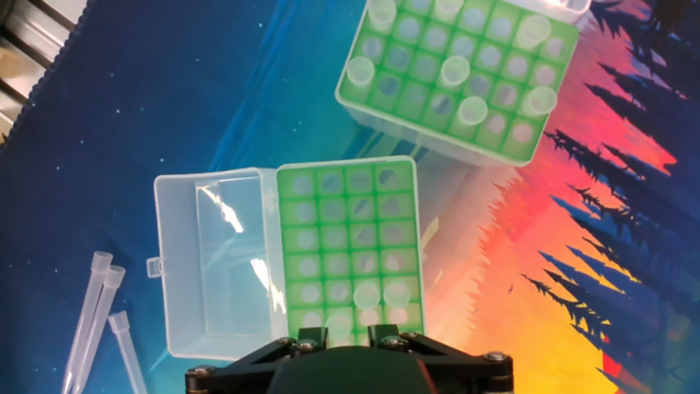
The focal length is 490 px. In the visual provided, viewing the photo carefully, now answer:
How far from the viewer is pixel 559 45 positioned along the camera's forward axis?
0.945 feet

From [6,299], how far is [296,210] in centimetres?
33.4

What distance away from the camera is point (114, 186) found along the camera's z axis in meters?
0.45

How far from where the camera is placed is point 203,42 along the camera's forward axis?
0.43 meters

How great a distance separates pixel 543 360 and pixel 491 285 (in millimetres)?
80

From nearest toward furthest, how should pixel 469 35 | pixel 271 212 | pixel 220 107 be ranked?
1. pixel 469 35
2. pixel 271 212
3. pixel 220 107

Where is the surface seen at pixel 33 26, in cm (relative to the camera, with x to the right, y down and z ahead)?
(-29.0, -16.0, 44.6)

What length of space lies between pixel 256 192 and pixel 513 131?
0.770ft

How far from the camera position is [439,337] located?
435 millimetres

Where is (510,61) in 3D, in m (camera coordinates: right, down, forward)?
(0.091, -0.083, 0.290)

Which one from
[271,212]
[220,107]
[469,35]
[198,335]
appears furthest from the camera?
[220,107]

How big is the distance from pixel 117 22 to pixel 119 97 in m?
0.07

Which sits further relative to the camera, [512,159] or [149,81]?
[149,81]

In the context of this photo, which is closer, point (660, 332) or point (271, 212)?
point (271, 212)

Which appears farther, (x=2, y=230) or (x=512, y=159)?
(x=2, y=230)

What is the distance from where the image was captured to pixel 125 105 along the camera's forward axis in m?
0.44

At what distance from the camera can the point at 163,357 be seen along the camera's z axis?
45.0cm

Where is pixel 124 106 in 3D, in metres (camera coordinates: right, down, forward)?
(-0.205, -0.087, 0.442)

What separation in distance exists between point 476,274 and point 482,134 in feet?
0.57

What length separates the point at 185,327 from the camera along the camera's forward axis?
1.226 feet

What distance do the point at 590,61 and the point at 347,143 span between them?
21.6cm

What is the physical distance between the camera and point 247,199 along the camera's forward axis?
439mm

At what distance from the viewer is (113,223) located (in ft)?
1.47
